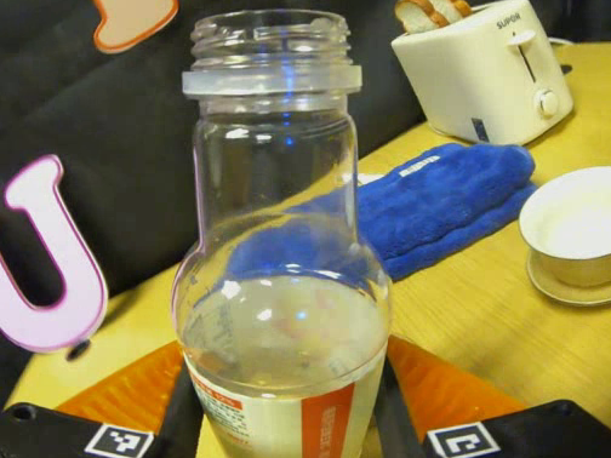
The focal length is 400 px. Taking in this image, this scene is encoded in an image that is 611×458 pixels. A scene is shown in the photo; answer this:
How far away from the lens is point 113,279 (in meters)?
0.570

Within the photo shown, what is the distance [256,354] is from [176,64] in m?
0.468

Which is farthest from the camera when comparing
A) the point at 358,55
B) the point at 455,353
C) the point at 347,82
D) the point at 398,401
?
the point at 358,55

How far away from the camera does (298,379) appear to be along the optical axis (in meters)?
0.090

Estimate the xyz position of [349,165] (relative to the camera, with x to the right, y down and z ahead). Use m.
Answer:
(0.010, -0.017, 0.089)

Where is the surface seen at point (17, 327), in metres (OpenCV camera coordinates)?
(-0.434, 0.195, 0.460)

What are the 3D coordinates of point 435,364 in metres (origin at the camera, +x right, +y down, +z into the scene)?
(0.043, 0.053, 0.118)

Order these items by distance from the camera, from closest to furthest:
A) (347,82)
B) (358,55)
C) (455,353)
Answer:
(347,82)
(455,353)
(358,55)

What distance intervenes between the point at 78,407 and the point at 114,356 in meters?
0.382

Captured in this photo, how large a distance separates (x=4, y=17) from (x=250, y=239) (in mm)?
558

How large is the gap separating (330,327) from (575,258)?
0.481ft

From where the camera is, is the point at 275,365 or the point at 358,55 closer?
the point at 275,365

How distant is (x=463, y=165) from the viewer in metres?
0.338

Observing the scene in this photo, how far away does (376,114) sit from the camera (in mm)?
545

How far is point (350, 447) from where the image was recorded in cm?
11.7

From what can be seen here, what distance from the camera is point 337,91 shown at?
0.078 m

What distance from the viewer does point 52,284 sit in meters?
0.531

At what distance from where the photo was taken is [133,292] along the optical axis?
55.2 centimetres

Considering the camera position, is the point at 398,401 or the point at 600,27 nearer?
the point at 398,401

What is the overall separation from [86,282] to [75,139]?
22.7cm

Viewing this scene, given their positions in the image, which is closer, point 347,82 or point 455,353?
point 347,82

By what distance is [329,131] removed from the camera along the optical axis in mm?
81

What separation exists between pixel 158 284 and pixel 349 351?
507 millimetres
